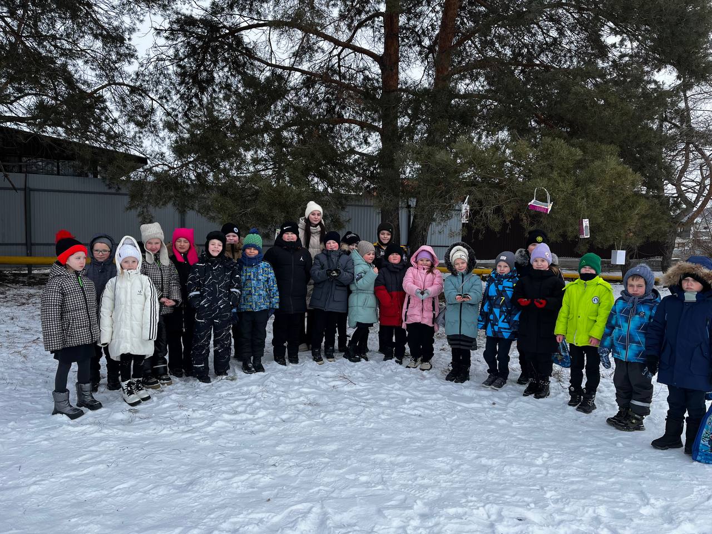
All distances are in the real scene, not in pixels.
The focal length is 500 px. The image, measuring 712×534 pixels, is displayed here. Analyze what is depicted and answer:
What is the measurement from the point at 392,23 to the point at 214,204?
449cm

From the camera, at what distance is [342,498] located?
2986 millimetres

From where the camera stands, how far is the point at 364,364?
609cm

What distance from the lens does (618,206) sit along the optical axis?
19.8ft

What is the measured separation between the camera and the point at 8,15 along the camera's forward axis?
7777 mm

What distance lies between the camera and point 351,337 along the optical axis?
637cm

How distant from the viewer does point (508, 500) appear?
2.99 meters

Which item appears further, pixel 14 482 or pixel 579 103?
pixel 579 103

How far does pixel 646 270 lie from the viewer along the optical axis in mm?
4266

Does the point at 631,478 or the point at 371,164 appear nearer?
the point at 631,478

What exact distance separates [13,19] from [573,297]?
915 centimetres

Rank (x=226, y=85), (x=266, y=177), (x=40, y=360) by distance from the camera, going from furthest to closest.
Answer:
(x=226, y=85) → (x=266, y=177) → (x=40, y=360)

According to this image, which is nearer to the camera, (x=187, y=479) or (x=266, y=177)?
(x=187, y=479)

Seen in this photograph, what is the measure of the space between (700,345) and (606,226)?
2716 mm

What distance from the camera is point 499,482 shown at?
323cm

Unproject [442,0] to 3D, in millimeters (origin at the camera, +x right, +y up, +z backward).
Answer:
(1462, 4499, -8516)

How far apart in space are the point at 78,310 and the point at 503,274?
4.11 meters

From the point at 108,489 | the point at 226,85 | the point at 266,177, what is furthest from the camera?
the point at 226,85

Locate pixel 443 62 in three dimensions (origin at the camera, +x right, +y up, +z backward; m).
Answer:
(1.40, 3.29, -8.12)

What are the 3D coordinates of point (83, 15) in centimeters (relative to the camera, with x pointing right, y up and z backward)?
(-453, 419, -838)

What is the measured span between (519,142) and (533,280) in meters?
1.90

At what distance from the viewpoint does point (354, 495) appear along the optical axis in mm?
3033

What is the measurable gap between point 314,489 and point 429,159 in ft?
13.9
